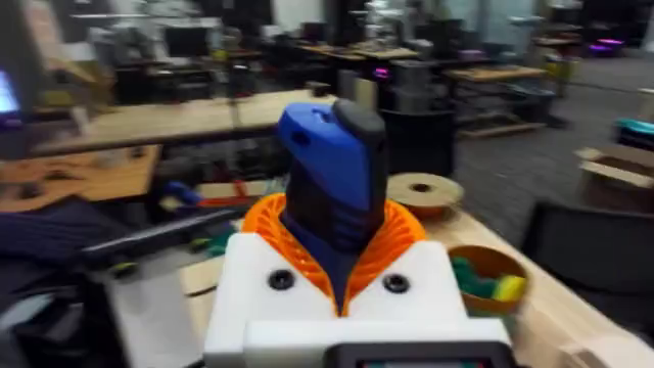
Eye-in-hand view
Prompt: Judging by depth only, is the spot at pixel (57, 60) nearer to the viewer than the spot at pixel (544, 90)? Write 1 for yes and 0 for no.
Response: 1

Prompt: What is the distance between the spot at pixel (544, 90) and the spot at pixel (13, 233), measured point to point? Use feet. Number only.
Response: 16.5

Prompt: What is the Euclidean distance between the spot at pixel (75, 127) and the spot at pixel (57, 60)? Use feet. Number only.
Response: 3.3

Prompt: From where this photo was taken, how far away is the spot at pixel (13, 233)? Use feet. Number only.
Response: 2.9

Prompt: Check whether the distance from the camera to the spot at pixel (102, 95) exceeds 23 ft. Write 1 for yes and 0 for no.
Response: 0

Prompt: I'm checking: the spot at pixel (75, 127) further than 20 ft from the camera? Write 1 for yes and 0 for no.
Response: 0

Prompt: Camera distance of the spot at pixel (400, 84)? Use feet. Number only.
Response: 13.1

